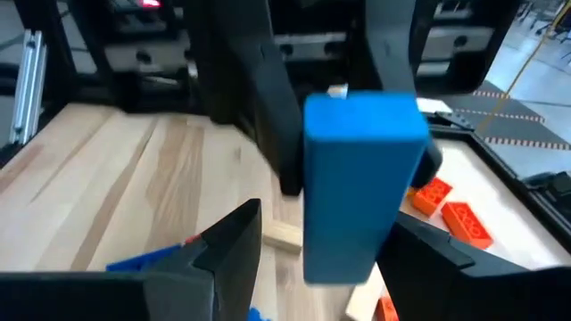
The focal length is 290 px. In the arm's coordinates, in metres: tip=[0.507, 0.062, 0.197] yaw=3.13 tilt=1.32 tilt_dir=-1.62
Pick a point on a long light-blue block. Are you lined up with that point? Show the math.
Long light-blue block: pixel (361, 178)
Where the gripper would land if lowered straight down: below the picture
Error right in the picture: about 0.000 m
Error up in the picture: about -0.026 m, after correcting for the viewing angle (in raw pixels, the point is above the landing spot)
Picture right, in the arm's axes = (cos(yaw), sin(yaw)) = (cos(3.13), sin(3.13)) = (-1.000, 0.012)
Picture up, in the arm's axes = (-sin(yaw), cos(yaw)) = (-0.012, -1.000)
Move = error right * picture right + error up * picture up = 0.000 * (-1.000, 0.012) + (-0.026) * (-0.012, -1.000) = (0.000, 0.026) m
Target = tip + move = (0.507, 0.062) + (0.000, 0.026) = (0.507, 0.088) m
Length of the move = sqrt(0.000^2 + 0.026^2) = 0.026 m
Lined up (within 0.02 m)? 0.026 >= 0.02, so no
